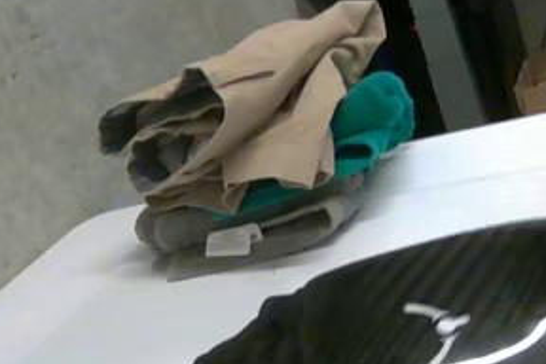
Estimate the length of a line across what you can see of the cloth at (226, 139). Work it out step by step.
Real size ≈ 22.5 cm
Edges: (135, 186), (363, 69)
Size in the image = sqrt((363 - 135)^2 + (186 - 69)^2) = 256 px
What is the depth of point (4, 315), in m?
0.771
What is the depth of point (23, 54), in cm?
96.4
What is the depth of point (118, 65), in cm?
113.1
